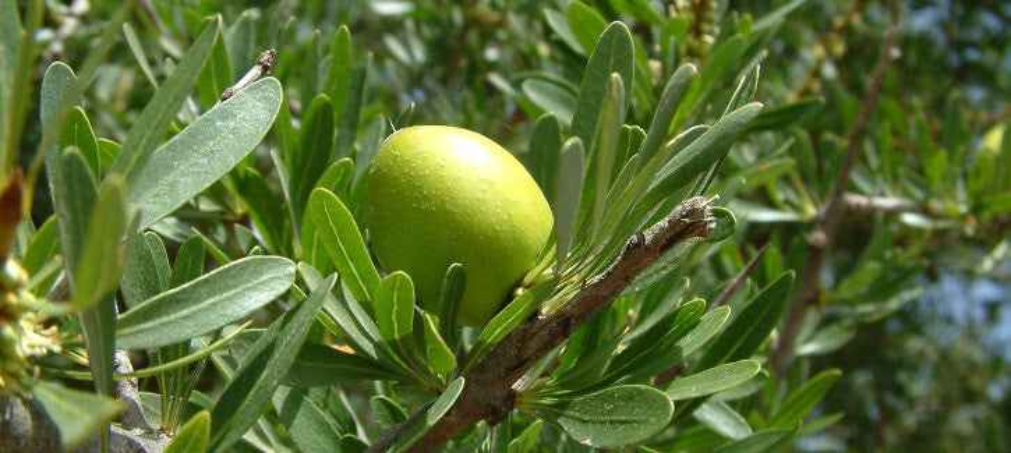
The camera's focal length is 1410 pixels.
farther object (the green fruit at (455, 215) | the green leaf at (73, 248)) - the green fruit
the point at (77, 133) camera range - 21.7 centimeters
depth to the thin twig at (741, 278) - 27.0 centimeters
the narrow leaf at (205, 303) observed depth - 20.1 centimeters
measured distance the green leaf at (73, 248) to the narrow leaf at (205, 303) - 2.8 centimeters
depth reading for the point at (492, 172) - 22.2 centimeters
the point at (502, 261) camera range - 22.2 centimeters
distance camera to the point at (476, 367) - 23.1 centimeters
